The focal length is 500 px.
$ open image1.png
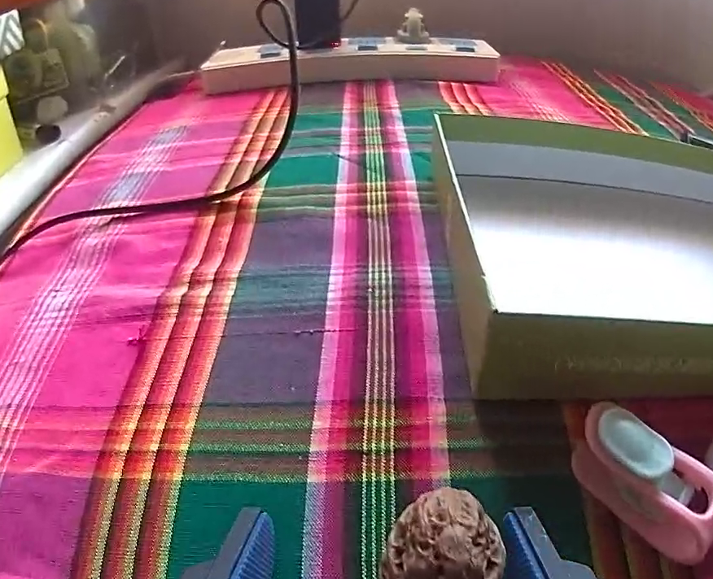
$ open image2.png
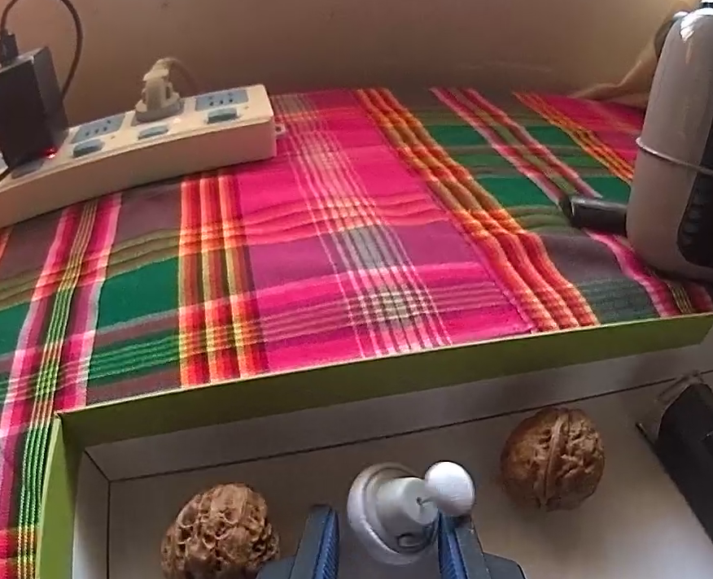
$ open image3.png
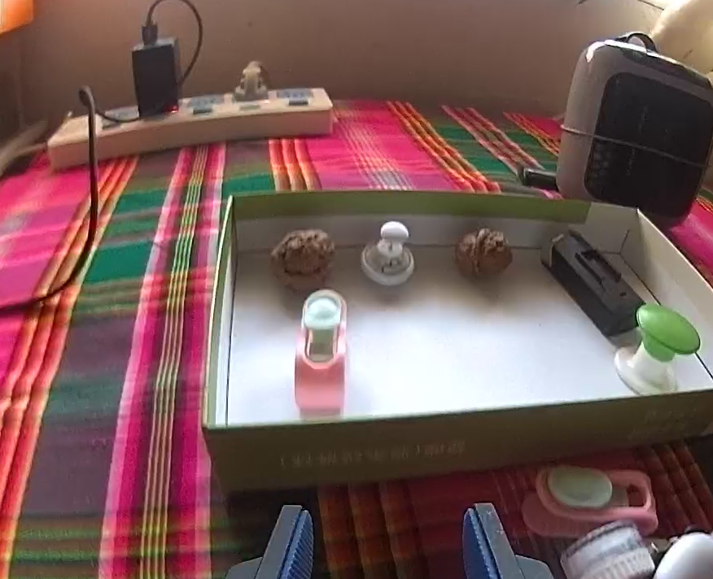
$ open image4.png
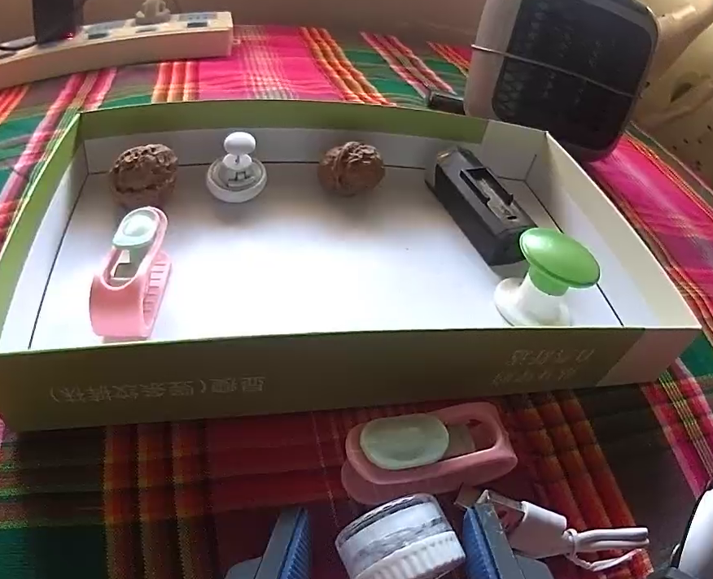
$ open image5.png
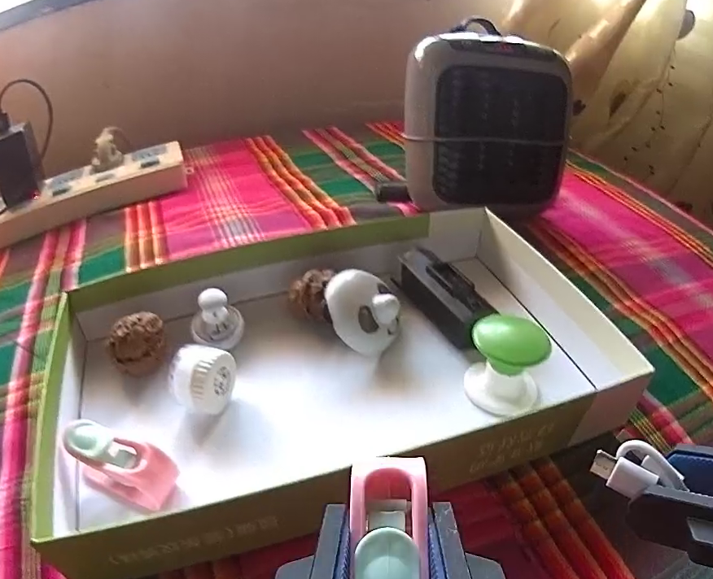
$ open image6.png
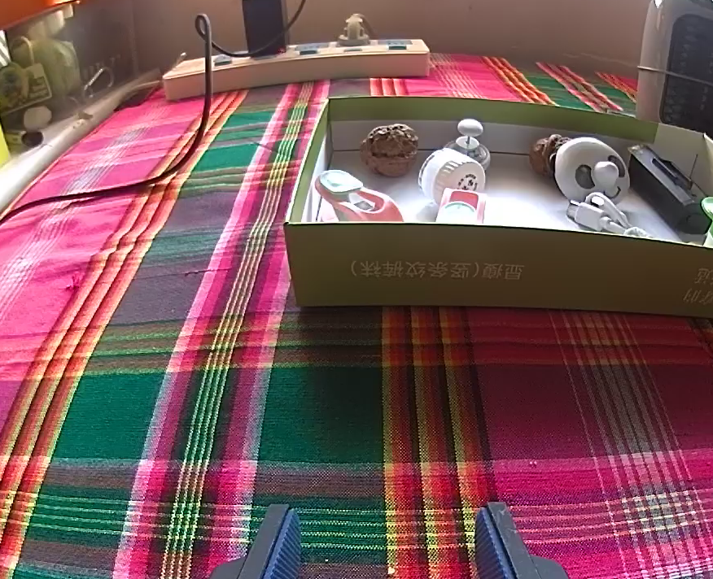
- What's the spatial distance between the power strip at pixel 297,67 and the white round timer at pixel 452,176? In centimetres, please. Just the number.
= 28.9
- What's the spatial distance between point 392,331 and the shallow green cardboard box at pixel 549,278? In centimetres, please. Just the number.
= 5.9
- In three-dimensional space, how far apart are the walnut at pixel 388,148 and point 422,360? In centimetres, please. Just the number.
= 12.6
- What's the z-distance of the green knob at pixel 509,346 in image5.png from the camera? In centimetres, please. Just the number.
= 19.3
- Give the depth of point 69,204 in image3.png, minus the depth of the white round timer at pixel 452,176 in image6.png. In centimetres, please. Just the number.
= 10.4
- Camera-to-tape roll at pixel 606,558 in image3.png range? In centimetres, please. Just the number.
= 11.4
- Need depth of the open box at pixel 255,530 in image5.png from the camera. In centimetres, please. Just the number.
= 14.4
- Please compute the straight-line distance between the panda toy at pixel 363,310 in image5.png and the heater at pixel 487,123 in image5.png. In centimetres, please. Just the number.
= 17.1
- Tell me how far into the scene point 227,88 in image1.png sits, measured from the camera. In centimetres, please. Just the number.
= 40.2
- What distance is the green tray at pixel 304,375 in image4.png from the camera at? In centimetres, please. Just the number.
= 12.9
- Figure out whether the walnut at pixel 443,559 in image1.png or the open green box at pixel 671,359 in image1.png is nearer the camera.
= walnut
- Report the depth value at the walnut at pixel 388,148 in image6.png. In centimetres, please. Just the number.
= 24.5
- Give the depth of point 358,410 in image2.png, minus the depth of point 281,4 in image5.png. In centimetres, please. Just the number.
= -38.8
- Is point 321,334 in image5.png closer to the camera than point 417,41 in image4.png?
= yes
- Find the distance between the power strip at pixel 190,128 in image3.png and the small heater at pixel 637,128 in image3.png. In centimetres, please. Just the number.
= 34.0
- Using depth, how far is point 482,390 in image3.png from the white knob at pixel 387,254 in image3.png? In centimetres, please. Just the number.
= 7.8
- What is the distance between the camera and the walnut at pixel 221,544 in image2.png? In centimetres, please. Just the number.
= 9.2
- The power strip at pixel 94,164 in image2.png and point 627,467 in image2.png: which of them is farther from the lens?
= power strip at pixel 94,164 in image2.png
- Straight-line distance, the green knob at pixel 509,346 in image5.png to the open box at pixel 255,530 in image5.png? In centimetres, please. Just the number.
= 11.9
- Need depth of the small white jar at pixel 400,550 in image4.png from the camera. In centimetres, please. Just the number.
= 9.4
